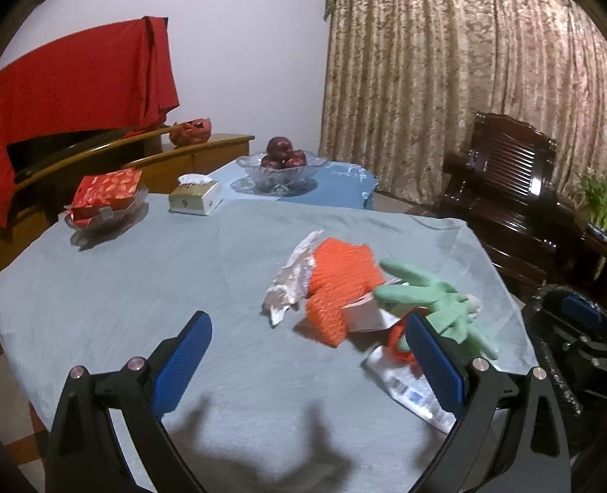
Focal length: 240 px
**Find a red crinkly bag. Give the pixel, then the depth in mm.**
(190, 131), 1150 millimetres

**Work out which of point (172, 403) and point (503, 205) is closer to the camera.**
Point (172, 403).

**Can you see the bright blue cloth? Yes or no?**
Yes.

**Point to the long brown curtain.**
(458, 87)

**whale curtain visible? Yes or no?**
No.

**How far from the camera would you say the red box is? Roughly is fine.**
450 millimetres.

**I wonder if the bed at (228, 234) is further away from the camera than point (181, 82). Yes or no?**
Bed not visible.

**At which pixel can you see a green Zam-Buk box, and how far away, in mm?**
No green Zam-Buk box visible.

